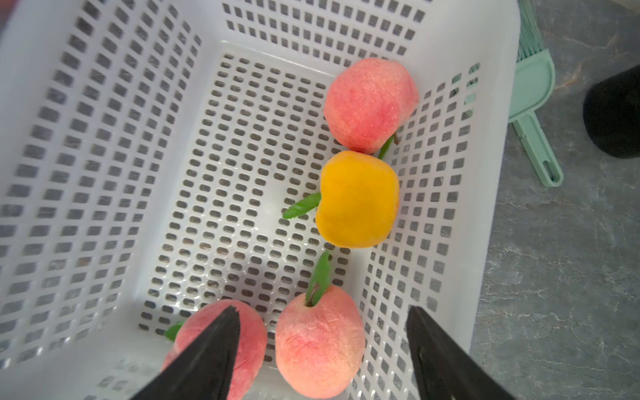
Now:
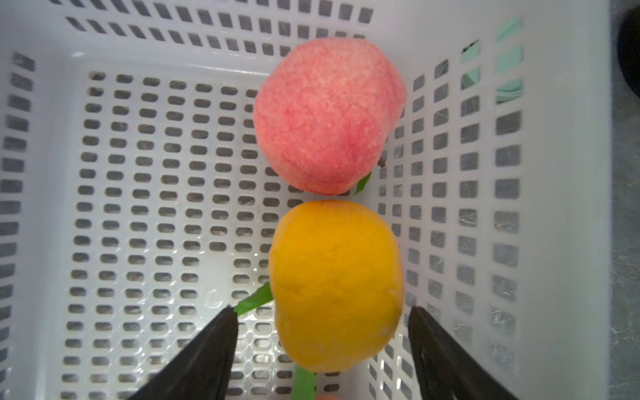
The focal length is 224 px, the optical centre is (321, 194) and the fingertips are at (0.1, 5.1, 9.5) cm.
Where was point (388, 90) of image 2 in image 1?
[407, 91]
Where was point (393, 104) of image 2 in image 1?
[409, 99]
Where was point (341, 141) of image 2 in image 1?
[377, 111]
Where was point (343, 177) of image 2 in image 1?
[374, 134]
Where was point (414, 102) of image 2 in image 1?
[423, 106]
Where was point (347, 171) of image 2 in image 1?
[377, 130]
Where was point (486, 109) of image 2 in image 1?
[459, 108]
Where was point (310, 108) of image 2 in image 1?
[364, 90]
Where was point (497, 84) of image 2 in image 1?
[465, 96]
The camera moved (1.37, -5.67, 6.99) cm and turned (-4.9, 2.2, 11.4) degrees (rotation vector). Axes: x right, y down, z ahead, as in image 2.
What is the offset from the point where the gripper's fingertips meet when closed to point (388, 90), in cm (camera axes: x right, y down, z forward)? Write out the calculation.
Same point in image 1: (407, 91)
Lens distortion: small, but non-square pixels can throw off triangulation
Estimated depth: about 9.5 cm
Right of the camera: about 2.8 cm
Down from the camera: about -4.1 cm
From the fingertips = (right, down, depth) - fingertips = (2.8, -4.1, 9.5) - (0.1, 5.1, 9.5) = (2.7, -9.2, 0.0) cm
If I closed now, would that point be between the fingertips? no
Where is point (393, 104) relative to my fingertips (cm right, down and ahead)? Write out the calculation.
Same point in image 1: (409, 99)
Lens distortion: small, but non-square pixels can throw off triangulation
Estimated depth: about 9.9 cm
Right of the camera: about 3.2 cm
Down from the camera: about -3.7 cm
From the fingertips = (right, down, depth) - fingertips = (3.2, -3.7, 9.9) - (0.1, 5.1, 9.5) = (3.1, -8.8, 0.4) cm
If I closed now, would that point be between the fingertips? no
